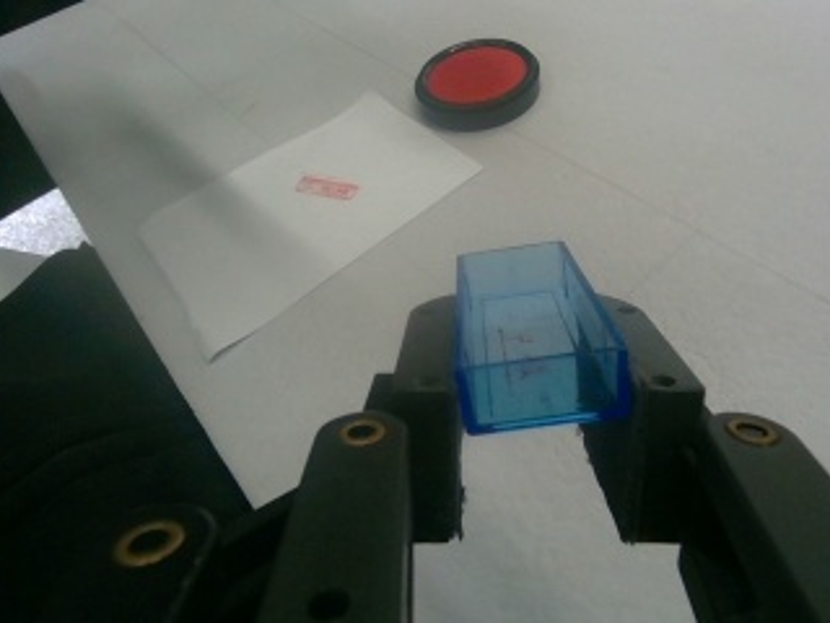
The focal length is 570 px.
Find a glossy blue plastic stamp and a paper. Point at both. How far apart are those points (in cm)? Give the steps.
Glossy blue plastic stamp: pixel (527, 385), depth ≈ 7.9 cm
Paper: pixel (255, 240), depth ≈ 27.6 cm
Gap in the image plane ≈ 12.2 cm
Depth gap = 27.6 - 7.9 = 19.7 cm
Total distance = √(gap in the image plane² + depth gap²) = √(12.2² + 19.7²) = 23.2 cm
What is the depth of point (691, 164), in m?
0.258
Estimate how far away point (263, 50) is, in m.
0.388
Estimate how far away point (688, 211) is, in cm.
24.2
